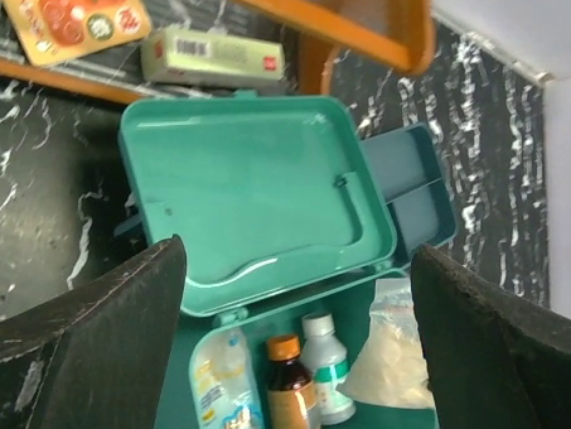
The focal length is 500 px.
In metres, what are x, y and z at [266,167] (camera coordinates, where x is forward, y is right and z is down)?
(0.414, -0.016, -0.040)

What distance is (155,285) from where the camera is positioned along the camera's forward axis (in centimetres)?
12.3

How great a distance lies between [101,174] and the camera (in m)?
0.41

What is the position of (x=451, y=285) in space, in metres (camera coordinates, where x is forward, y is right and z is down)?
(0.107, 0.036, 0.015)

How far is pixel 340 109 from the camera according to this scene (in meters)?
0.46

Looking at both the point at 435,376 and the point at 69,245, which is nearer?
the point at 435,376

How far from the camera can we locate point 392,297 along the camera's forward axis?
0.29 meters

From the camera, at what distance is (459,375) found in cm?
10.3

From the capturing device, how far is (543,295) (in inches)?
31.86

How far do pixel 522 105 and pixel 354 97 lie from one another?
1.370 feet

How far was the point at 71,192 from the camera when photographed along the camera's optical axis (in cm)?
39.3

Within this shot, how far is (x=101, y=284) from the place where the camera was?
0.348ft

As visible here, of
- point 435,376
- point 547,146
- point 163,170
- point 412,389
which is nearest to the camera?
point 435,376

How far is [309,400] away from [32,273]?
10.04 inches

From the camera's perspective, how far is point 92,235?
39.9cm

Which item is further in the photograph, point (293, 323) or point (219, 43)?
point (293, 323)

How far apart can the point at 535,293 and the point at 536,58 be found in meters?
0.42

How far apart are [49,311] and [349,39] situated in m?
0.33

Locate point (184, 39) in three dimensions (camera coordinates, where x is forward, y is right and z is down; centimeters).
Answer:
(39.6, -8.2, -14.2)

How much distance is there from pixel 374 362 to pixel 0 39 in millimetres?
349

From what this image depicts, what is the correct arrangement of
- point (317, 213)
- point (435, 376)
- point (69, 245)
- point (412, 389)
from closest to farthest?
1. point (435, 376)
2. point (412, 389)
3. point (69, 245)
4. point (317, 213)

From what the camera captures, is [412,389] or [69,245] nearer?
[412,389]

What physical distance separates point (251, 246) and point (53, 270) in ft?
0.49
